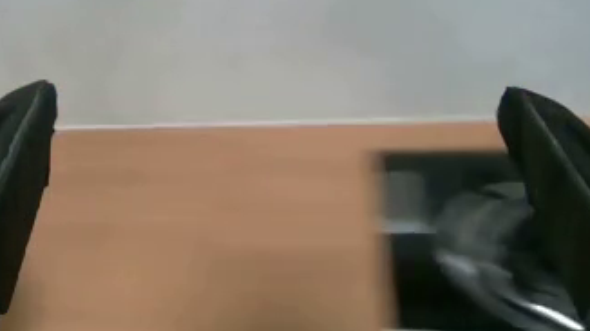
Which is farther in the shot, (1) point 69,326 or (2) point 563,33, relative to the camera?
(2) point 563,33

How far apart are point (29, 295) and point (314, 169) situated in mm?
380

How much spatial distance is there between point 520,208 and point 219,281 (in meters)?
0.332

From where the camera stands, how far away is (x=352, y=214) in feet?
2.398

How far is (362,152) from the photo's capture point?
2.713 feet

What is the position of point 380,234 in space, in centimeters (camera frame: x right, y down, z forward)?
(9.7, 7.7, 70.5)

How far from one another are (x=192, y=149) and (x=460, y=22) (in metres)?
0.402

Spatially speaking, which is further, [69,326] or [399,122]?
[399,122]

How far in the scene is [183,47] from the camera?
81.3 centimetres

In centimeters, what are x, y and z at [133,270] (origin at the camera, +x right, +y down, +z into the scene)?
(-18.3, 11.7, 66.9)

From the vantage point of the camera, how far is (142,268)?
66.9 cm

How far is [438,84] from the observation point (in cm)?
86.3

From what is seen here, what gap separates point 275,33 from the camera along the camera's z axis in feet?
2.633

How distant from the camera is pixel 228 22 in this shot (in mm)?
789

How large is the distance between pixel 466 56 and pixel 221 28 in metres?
0.338

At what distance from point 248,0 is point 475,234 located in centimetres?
39.9

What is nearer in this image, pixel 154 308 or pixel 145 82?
pixel 154 308

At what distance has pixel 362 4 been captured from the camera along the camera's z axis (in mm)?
778

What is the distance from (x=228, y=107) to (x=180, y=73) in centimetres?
9.1

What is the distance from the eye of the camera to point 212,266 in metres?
0.671

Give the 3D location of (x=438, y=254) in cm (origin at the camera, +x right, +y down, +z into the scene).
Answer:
(15.4, 9.5, 67.6)
